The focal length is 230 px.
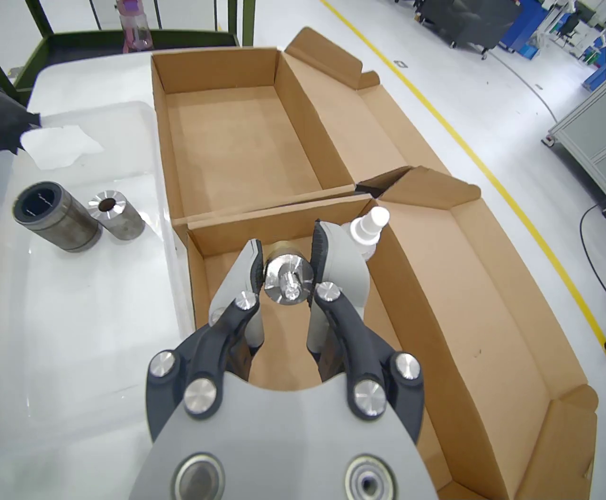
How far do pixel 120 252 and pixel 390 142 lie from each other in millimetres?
483

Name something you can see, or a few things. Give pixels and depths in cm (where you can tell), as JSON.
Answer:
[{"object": "cardboard box", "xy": [473, 323], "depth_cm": 24.7}, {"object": "small metal fitting", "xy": [288, 281]}, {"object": "white spray bottle", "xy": [370, 226], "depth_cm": 17.3}]

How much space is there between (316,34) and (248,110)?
18.5 cm

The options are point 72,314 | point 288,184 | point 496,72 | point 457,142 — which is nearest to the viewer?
point 72,314

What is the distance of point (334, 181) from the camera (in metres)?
0.316

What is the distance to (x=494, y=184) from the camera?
4.700ft

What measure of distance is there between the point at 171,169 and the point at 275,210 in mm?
148

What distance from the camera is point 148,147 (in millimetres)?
289

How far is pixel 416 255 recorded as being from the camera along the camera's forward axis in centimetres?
25.7

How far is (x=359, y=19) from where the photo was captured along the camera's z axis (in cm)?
234.9

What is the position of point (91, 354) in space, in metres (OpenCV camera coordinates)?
(-0.213, 0.118, 0.220)

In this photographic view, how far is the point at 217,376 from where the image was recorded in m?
0.062

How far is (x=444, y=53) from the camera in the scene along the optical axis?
2407mm

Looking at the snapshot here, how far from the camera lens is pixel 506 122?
1.943 m

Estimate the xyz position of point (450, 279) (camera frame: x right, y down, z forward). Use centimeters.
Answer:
(18.8, 4.8, 27.0)

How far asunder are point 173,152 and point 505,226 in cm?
170.0

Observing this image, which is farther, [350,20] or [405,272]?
[350,20]

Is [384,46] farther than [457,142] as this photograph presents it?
Yes
